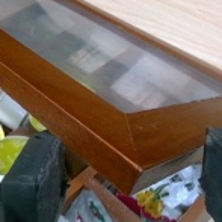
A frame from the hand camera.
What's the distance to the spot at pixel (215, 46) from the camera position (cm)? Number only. 37.3
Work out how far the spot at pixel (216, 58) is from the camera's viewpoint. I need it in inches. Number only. 14.1
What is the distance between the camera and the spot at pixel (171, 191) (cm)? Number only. 20.4
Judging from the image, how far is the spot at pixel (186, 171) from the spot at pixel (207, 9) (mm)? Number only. 279
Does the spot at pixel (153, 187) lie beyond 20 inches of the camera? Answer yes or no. no
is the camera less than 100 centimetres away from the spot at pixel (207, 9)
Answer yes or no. yes
